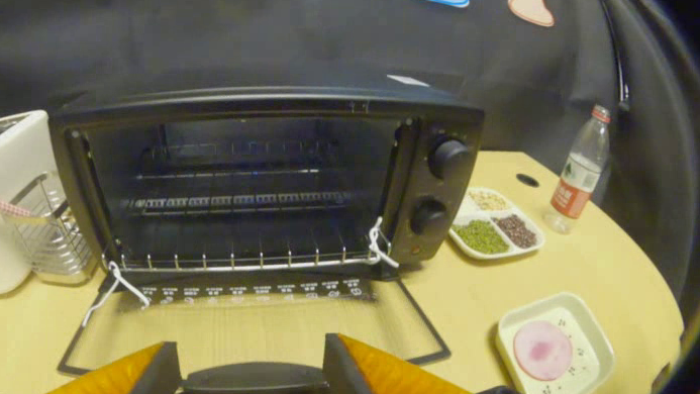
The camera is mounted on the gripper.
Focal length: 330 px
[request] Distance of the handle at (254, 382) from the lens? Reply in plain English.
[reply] The handle at (254, 382) sits 19.5 centimetres from the camera.
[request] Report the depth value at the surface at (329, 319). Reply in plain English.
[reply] From the viewpoint of this photo, the surface at (329, 319) is 26.9 centimetres away.
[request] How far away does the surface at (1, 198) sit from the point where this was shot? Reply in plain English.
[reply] In camera coordinates, the surface at (1, 198) has a depth of 16.6 centimetres.
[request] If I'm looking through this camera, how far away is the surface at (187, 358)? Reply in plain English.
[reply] Relative to the camera, the surface at (187, 358) sits at a depth of 20.3 centimetres.
